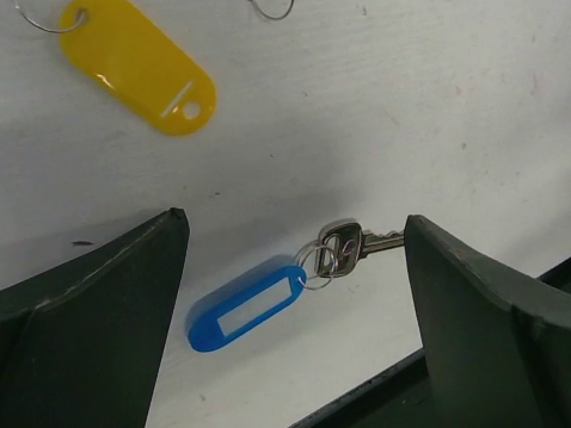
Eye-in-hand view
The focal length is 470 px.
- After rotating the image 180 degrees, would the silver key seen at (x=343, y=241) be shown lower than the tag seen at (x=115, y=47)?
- No
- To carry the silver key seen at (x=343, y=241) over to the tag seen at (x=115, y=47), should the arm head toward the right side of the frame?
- No
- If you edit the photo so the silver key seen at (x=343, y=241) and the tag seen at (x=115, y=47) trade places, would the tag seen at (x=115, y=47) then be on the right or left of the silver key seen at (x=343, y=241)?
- Right
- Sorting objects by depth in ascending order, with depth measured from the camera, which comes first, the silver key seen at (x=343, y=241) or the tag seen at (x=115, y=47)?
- The tag
